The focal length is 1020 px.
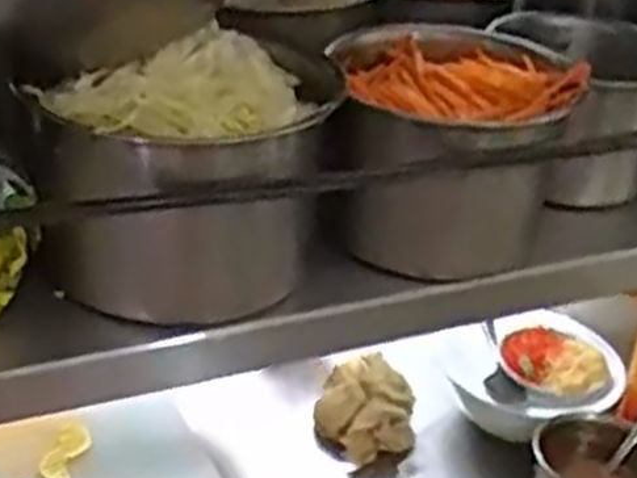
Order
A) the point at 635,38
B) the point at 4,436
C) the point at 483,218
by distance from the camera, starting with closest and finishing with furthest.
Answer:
1. the point at 483,218
2. the point at 635,38
3. the point at 4,436

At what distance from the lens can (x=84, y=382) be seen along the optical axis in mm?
478

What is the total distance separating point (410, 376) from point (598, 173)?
52.7 cm

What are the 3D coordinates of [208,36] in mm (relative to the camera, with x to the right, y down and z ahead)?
(-52, -95, 482)

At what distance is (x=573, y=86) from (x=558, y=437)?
0.540m

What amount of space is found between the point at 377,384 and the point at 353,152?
1.891 ft

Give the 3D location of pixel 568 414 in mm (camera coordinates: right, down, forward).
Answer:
(236, 167, 972)

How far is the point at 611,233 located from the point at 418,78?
0.161 metres

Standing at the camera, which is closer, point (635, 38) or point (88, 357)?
point (88, 357)

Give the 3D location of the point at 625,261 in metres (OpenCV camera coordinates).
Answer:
(0.170, 0.013, 0.575)

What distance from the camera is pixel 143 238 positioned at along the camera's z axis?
48.4 cm

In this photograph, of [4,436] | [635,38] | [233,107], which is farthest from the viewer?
[4,436]

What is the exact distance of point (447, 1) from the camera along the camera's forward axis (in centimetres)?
65.5

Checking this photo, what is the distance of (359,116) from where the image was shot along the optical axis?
1.586ft

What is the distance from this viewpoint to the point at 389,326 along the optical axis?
0.537 meters

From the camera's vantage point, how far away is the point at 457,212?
1.783ft

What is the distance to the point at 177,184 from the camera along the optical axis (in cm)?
44.5

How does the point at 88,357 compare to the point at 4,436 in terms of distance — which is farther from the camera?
the point at 4,436

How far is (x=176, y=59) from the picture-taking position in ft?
1.517

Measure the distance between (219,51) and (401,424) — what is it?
2.058 ft

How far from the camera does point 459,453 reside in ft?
3.412

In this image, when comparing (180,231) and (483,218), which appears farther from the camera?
(483,218)

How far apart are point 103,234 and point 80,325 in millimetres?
44
